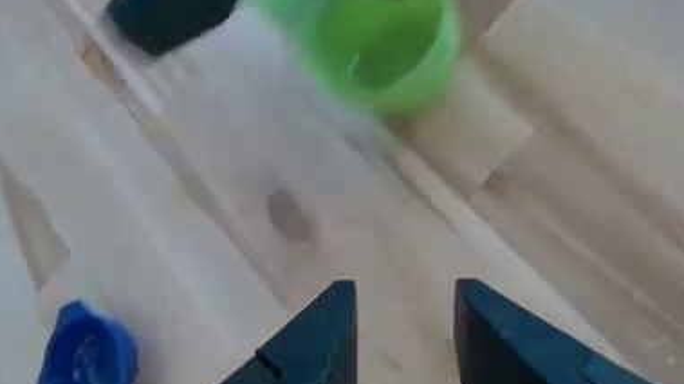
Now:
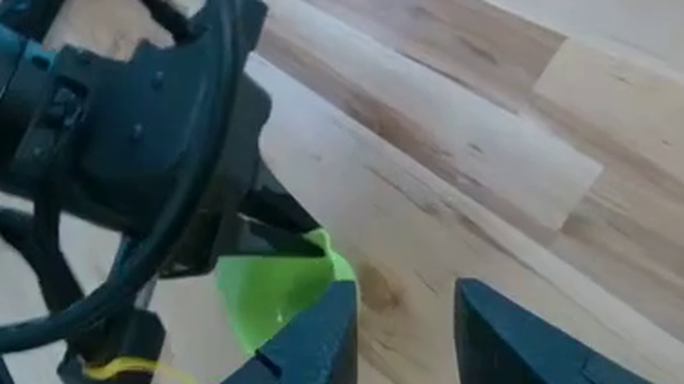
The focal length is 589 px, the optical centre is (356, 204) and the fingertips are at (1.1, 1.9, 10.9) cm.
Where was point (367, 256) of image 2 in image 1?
[285, 183]
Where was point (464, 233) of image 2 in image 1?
[386, 173]
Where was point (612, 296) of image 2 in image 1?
[518, 257]
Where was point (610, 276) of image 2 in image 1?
[520, 237]
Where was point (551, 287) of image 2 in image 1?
[462, 241]
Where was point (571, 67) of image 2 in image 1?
[523, 21]
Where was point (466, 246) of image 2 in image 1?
[386, 187]
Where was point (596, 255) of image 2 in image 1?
[511, 214]
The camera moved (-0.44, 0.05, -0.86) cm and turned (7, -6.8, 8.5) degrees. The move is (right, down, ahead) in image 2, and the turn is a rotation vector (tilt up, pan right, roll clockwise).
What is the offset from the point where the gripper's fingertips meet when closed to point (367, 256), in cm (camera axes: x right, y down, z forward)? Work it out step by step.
In image 1: (285, 183)
Lens distortion: small
Corrected for the turn = (285, 183) rotated by (-7, 6.8, -8.5) degrees = (358, 260)
Disparity in x = 358 - 367 = -9 px, too small to triangulate
Estimated depth: about 30.8 cm
Right of the camera = (x - centre x) * depth / focal length = (367 - 356) * 30.8 / 589 = 0.6 cm
Down from the camera = (y - centre y) * depth / focal length = (256 - 204) * 30.8 / 589 = 2.7 cm
Offset = (right, down, depth) - fingertips = (0.6, 2.7, 30.8) - (1.1, 1.9, 10.9) = (-0.5, 0.8, 19.9) cm
If I closed now, would that point be between the fingertips? no
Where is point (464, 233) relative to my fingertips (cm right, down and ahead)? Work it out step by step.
In image 1: (386, 173)
Lens distortion: small
Corrected for the turn = (386, 173) rotated by (-7, 6.8, -8.5) degrees = (457, 236)
Disparity in x = 457 - 464 = -7 px, too small to triangulate
Estimated depth: about 28.2 cm
Right of the camera = (x - centre x) * depth / focal length = (464 - 356) * 28.2 / 589 = 5.2 cm
Down from the camera = (y - centre y) * depth / focal length = (233 - 204) * 28.2 / 589 = 1.4 cm
Offset = (right, down, depth) - fingertips = (5.2, 1.4, 28.2) - (1.1, 1.9, 10.9) = (4.1, -0.5, 17.3) cm
If I closed now, would that point be between the fingertips? no
